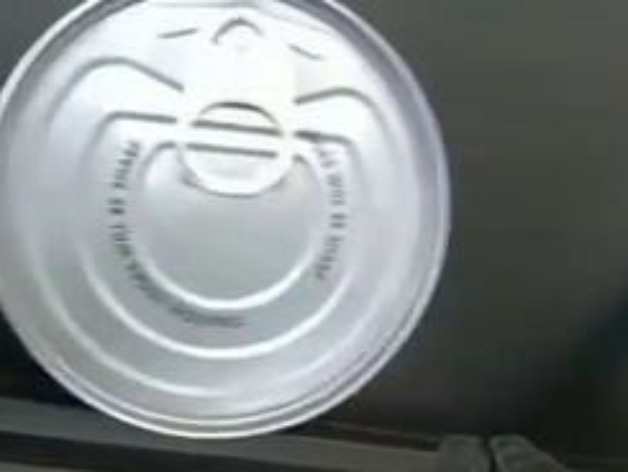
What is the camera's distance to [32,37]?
0.172 m

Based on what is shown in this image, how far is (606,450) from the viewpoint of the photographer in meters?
0.228

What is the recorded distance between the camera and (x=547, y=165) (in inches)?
8.15

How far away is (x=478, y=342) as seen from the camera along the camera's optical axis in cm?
21.1

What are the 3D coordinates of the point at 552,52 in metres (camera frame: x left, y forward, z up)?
(-0.058, 0.201, 0.044)

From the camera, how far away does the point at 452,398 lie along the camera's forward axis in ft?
0.696

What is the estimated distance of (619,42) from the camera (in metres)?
0.205

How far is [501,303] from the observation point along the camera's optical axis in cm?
21.1

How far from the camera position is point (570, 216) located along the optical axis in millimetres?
211

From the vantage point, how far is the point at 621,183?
214mm

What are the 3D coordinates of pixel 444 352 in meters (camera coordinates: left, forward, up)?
(-0.034, 0.209, -0.030)
